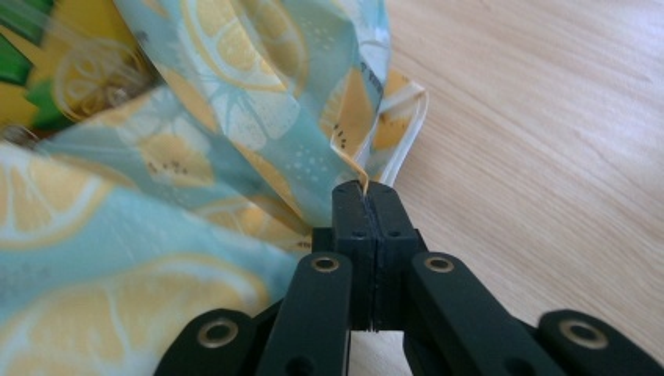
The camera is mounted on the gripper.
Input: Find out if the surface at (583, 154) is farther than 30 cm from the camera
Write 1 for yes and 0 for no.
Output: 0
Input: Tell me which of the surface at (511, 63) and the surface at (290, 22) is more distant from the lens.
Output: The surface at (511, 63).
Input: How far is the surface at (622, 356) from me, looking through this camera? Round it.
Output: Approx. 5 cm.
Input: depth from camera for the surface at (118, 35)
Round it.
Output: Approx. 13 cm.
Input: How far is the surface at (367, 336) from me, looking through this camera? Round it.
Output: Approx. 12 cm.
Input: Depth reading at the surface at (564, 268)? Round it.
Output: Approx. 13 cm.
